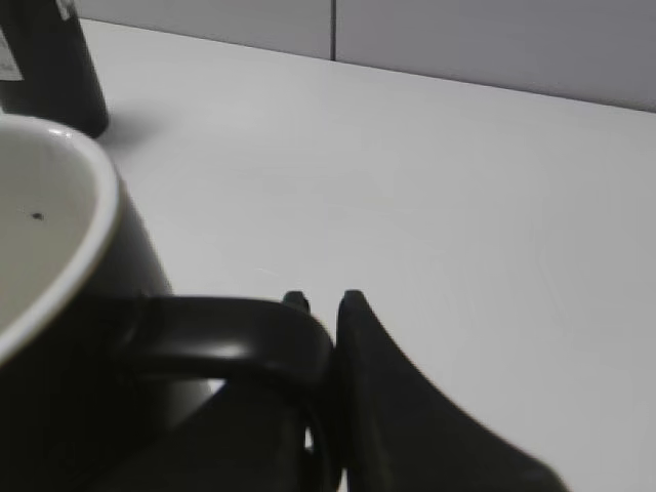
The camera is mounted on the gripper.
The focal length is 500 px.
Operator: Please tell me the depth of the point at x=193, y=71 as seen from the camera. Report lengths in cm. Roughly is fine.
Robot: 39 centimeters
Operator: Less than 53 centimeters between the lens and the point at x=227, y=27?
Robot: yes
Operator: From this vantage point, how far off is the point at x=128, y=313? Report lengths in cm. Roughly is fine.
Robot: 7 centimeters
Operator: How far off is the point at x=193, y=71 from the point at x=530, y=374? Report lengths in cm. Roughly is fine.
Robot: 32 centimeters
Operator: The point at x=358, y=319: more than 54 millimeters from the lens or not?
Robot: yes
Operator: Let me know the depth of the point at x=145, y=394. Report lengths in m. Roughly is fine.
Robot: 0.08 meters
